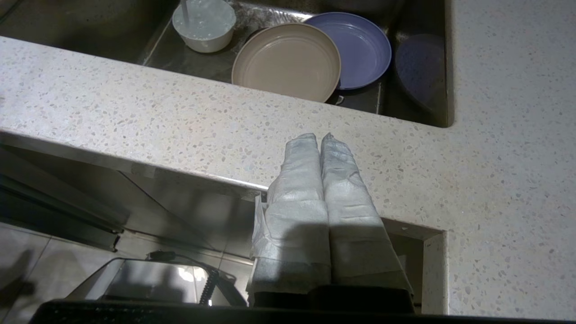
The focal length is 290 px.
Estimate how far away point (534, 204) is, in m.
0.24
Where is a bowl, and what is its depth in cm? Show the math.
Pixel: (204, 23)
Edge pixels: (173, 26), (234, 26)
Size in pixels = 234 − 173 = 61 px
Physical size ≈ 11.2 cm
Distance = focal length × physical size / size in pixels = 290 × 11.2 / 61 = 53.2 cm
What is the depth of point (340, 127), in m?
0.26
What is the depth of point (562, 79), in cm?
29.4
